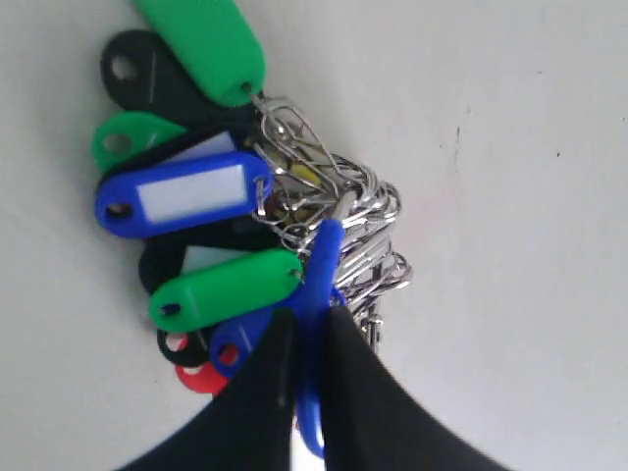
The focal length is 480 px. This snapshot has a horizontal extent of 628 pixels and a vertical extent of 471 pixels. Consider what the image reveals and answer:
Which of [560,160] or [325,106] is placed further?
[560,160]

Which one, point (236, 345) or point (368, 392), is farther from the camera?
point (236, 345)

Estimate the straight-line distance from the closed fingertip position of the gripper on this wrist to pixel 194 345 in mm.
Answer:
45

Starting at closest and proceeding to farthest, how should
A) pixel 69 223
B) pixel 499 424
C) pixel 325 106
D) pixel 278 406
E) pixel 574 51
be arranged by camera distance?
pixel 278 406 < pixel 69 223 < pixel 325 106 < pixel 574 51 < pixel 499 424

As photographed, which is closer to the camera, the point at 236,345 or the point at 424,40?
the point at 236,345

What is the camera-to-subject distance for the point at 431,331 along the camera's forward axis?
0.26 m

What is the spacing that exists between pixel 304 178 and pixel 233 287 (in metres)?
0.04

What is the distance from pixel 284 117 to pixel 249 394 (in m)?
0.10

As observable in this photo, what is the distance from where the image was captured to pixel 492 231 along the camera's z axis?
0.864 feet

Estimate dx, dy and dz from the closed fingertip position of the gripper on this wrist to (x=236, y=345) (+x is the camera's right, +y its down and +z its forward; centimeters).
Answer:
(-2.2, 0.7, 2.4)

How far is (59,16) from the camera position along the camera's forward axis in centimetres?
11.4

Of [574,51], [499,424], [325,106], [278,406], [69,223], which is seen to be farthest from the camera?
[499,424]

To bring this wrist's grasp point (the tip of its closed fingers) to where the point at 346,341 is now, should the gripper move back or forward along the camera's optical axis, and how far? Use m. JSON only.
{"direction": "back", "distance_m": 0.023}

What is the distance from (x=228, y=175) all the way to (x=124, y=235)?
3.1cm

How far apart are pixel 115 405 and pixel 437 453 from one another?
12.9 cm

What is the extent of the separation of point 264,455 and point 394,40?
0.15 metres

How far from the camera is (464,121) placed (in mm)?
218

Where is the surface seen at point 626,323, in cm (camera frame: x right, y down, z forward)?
(29.7, 10.4, 46.3)

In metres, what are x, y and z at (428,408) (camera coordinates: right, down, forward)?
(0.067, 0.114, 0.284)

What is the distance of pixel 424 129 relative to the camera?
203 mm

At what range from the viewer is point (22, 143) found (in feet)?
0.39

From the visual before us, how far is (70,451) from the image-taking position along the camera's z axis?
0.15 meters

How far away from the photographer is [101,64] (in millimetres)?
121

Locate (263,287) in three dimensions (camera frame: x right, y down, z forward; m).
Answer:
(-0.015, 0.022, 0.144)

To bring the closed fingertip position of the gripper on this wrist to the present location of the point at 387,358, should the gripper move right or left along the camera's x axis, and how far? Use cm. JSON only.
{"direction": "right", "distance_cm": 3.8}

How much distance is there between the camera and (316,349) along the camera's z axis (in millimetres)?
100

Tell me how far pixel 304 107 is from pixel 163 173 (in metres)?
0.06
